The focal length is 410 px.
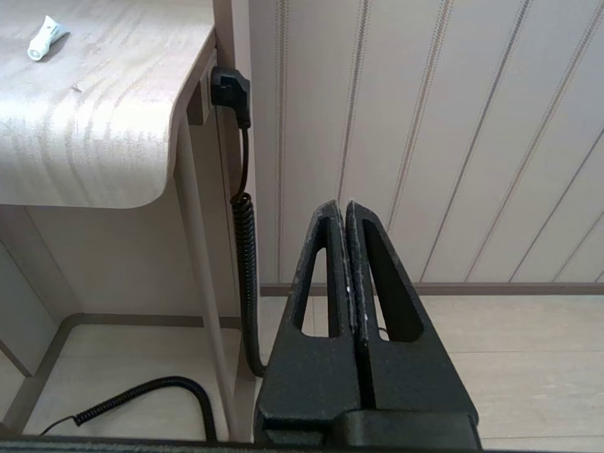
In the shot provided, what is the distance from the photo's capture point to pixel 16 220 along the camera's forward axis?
0.740m

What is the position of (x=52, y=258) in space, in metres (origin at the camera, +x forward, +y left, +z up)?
(0.819, 0.502, -0.064)

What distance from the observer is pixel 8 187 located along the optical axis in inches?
10.76

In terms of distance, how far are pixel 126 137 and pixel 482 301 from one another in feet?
3.213

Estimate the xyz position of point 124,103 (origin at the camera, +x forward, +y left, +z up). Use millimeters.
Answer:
(281, 122, 85)

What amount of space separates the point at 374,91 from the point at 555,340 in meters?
0.742

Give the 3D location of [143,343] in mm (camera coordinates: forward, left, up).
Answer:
(932, 362, -268)

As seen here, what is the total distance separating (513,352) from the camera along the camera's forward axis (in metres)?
0.926

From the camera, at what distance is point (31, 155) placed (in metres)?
0.259

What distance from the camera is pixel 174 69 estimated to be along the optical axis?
316 millimetres

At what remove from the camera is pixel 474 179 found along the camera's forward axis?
31.91 inches

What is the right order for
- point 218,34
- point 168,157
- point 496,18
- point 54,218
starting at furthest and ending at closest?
1. point 54,218
2. point 496,18
3. point 218,34
4. point 168,157

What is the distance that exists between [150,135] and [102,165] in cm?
3.8

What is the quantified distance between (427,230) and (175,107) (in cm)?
72.8

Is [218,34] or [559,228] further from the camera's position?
[559,228]

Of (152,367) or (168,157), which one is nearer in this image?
(168,157)

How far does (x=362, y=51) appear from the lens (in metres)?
0.635

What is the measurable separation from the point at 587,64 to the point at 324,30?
44.0 cm

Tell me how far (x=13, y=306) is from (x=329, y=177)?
665 mm

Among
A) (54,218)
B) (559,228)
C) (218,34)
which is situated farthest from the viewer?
(559,228)

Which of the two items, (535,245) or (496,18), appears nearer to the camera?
(496,18)

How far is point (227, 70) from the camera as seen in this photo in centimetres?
39.6

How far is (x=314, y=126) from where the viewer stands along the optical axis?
72.6cm
